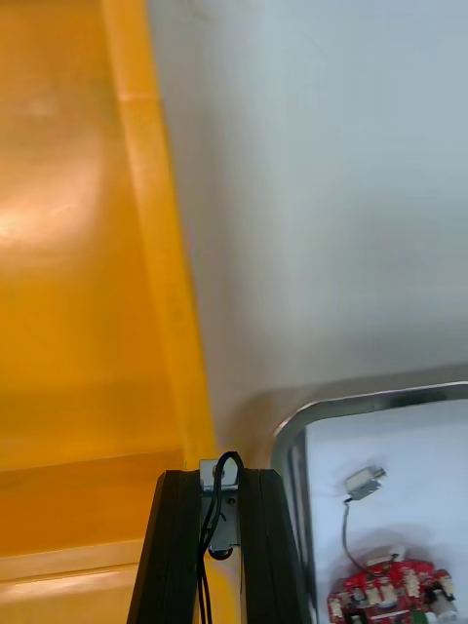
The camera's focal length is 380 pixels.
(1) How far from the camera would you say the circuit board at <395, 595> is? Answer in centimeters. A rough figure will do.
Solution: About 27 cm.
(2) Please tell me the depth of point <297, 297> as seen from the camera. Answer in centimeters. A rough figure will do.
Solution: About 23 cm.
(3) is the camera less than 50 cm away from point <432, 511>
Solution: Yes.
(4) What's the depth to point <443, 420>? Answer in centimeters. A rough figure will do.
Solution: About 25 cm.
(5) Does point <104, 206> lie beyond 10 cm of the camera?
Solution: Yes.
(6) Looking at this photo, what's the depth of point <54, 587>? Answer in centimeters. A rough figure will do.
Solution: About 20 cm.
